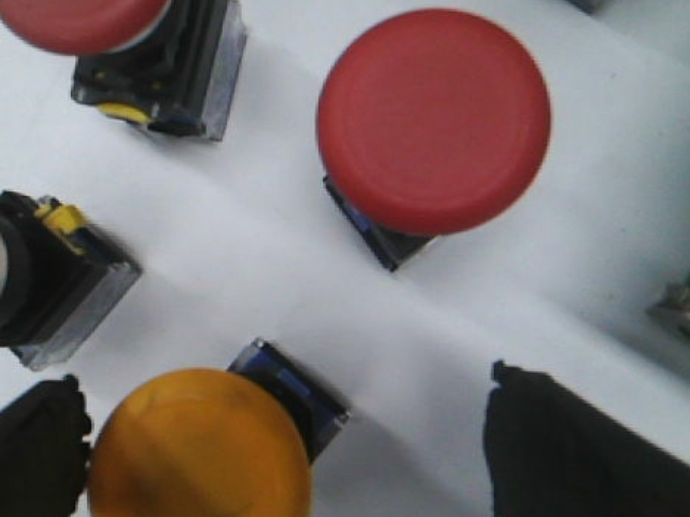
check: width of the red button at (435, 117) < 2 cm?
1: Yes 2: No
2: No
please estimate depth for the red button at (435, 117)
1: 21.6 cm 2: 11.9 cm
2: 11.9 cm
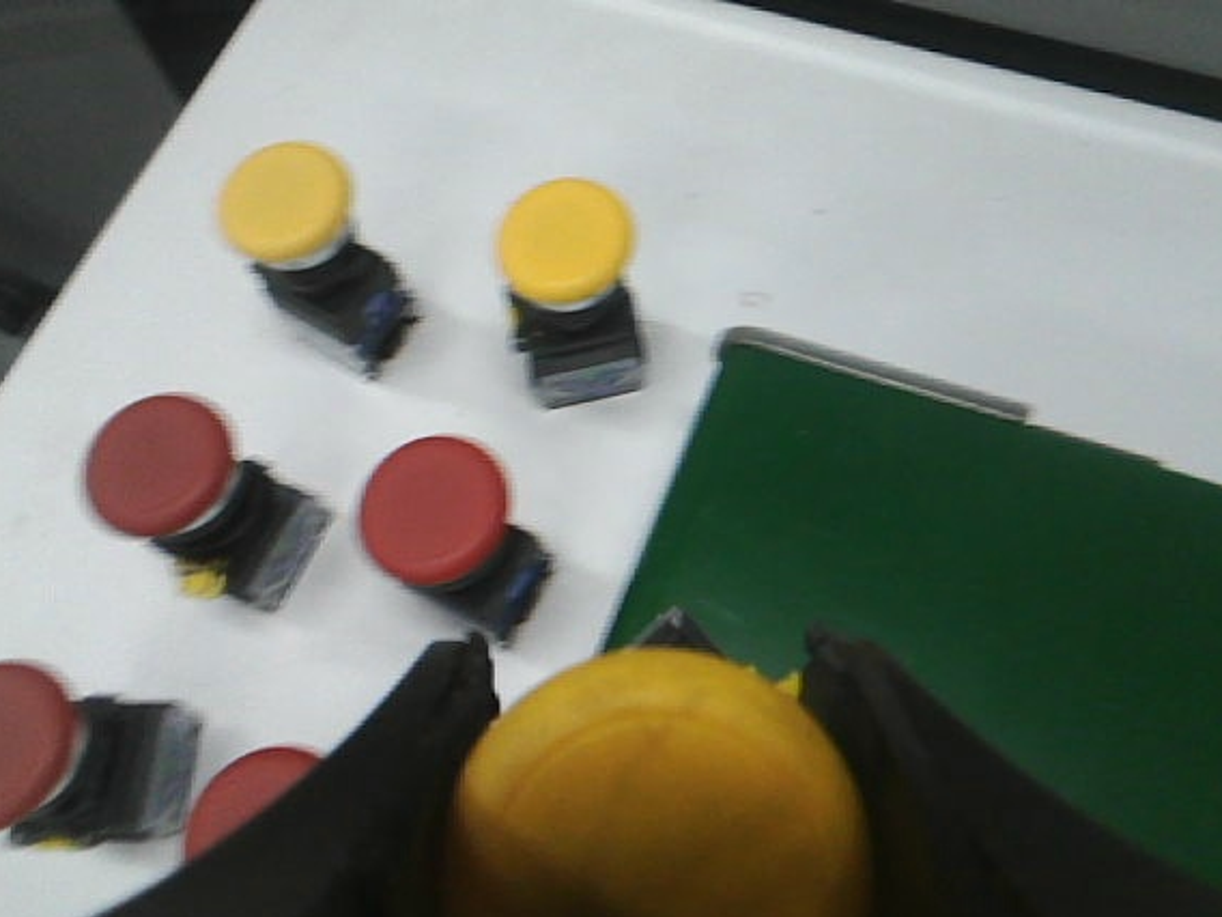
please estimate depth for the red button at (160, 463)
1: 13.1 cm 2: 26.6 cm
2: 26.6 cm
